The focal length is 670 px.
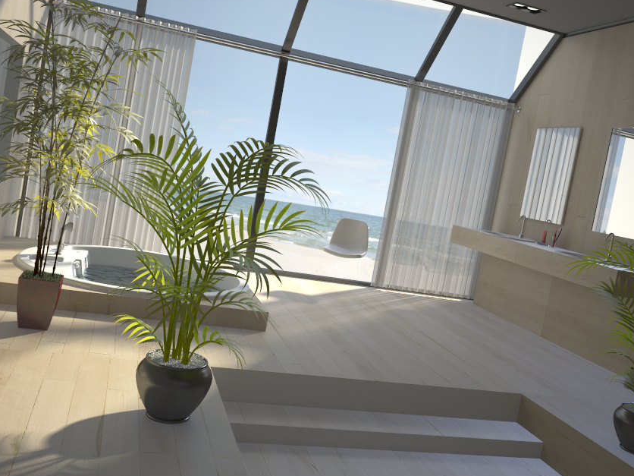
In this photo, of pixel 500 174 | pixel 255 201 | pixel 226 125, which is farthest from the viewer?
pixel 226 125

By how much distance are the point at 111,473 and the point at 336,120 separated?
15037 mm

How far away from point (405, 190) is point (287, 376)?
138 inches

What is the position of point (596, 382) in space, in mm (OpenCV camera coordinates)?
(1890, 973, 4551)

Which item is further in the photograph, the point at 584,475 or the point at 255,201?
the point at 255,201

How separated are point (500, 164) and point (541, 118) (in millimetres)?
655

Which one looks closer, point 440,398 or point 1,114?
point 440,398

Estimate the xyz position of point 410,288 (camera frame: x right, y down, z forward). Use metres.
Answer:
(0.95, 0.51, 6.83)

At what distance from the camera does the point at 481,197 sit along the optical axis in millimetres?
6890

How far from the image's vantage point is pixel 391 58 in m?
16.6

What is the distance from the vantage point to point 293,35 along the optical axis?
6121 millimetres

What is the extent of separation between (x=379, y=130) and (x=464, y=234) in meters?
10.6

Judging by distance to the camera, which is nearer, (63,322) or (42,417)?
(42,417)

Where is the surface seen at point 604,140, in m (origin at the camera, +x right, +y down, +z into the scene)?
(2.40, -0.81, 5.56)

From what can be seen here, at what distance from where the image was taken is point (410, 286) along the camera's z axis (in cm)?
684

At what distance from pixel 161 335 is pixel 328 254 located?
13311mm

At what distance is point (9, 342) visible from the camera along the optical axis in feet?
10.7

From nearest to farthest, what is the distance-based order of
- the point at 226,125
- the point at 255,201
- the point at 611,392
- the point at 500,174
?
the point at 611,392, the point at 255,201, the point at 500,174, the point at 226,125

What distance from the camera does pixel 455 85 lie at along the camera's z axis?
54.6 feet

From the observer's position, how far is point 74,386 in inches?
113

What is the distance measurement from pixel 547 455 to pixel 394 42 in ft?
46.8

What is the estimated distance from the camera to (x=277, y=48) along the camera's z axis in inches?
246

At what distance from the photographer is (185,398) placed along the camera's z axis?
2596 mm
